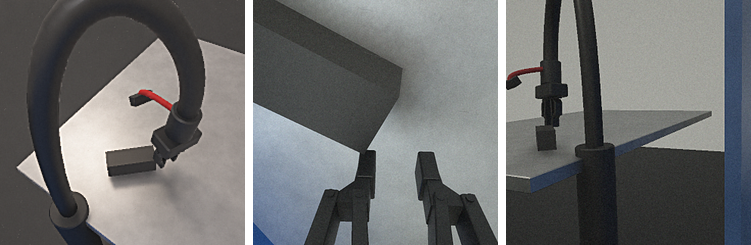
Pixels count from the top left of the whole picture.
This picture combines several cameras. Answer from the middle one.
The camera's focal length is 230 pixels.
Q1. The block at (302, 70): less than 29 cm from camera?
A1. yes

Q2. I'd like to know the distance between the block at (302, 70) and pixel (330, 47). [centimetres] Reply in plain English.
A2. ~2.2 cm

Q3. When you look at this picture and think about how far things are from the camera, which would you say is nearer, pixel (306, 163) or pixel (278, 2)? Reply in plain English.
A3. Pixel (278, 2) is nearer.

